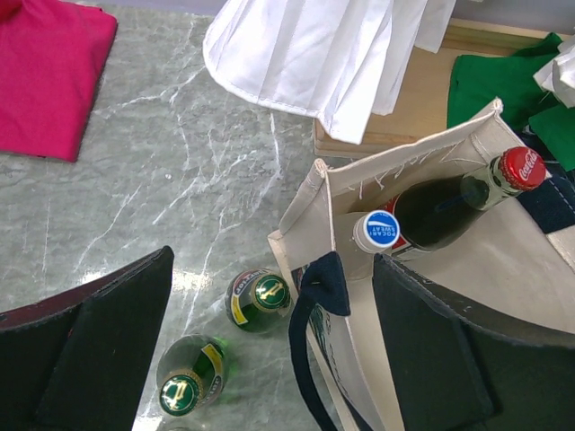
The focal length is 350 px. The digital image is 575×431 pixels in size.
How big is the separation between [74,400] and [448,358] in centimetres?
8.7

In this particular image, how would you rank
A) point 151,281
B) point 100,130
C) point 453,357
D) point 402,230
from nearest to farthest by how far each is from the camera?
point 453,357
point 151,281
point 402,230
point 100,130

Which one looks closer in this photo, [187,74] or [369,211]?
[369,211]

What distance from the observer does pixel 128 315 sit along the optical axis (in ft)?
0.36

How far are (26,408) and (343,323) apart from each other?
6.21 inches

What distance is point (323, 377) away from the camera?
1.375ft

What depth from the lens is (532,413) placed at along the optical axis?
0.06 meters

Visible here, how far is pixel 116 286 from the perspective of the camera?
0.332 ft

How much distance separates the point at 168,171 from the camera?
1.523ft

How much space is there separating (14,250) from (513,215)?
515mm

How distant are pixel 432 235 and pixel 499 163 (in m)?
0.09

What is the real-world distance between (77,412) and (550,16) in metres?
0.78

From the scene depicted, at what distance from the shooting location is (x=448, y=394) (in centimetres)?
8.0

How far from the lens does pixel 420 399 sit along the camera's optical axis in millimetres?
96

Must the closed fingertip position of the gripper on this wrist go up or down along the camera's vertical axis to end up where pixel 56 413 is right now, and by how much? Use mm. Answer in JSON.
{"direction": "down", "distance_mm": 26}

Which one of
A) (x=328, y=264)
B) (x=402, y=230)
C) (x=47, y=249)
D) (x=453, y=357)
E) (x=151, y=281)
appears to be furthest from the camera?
(x=47, y=249)

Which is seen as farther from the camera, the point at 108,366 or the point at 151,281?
the point at 151,281

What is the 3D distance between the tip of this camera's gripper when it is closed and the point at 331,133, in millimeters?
92

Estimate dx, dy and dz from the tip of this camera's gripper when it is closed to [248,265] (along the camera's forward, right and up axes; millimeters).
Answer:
(299, -42, -43)

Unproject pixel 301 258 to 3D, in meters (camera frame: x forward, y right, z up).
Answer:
(0.356, 0.015, -0.041)

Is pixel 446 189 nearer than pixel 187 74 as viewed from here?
Yes

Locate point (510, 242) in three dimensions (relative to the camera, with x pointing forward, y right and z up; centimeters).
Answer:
(28.9, 18.6, -2.1)

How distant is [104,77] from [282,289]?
41.8 cm

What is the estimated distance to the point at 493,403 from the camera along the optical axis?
0.209ft

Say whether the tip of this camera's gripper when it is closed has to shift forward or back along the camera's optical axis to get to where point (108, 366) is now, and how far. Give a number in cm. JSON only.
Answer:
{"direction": "back", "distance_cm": 5.3}

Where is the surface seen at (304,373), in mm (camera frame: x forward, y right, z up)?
(298, 15, -133)

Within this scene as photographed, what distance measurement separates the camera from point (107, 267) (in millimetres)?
419
